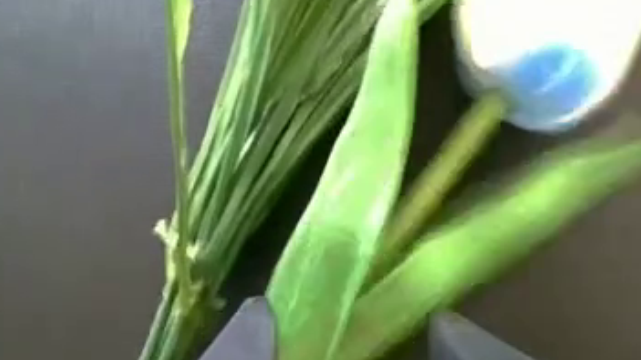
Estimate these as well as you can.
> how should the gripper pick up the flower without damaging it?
gently, by the stem
> Is pixel (x=205, y=198) out past 80 millimeters from the camera?
yep
> Work out how far the green leaf seen at (x=353, y=216) is from the camera's viewpoint.
114 millimeters
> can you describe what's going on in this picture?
a bundle of thin green stems lies on a dark grey surface, next to a flower with a white and blue bloom and broad green leaves. the tips of a grey gripper show at the bottom edge, close to the flower's leaves. the right side is a bit blurry.
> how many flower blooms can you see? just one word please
one
> Depth to pixel (x=73, y=324), please.
142 millimeters
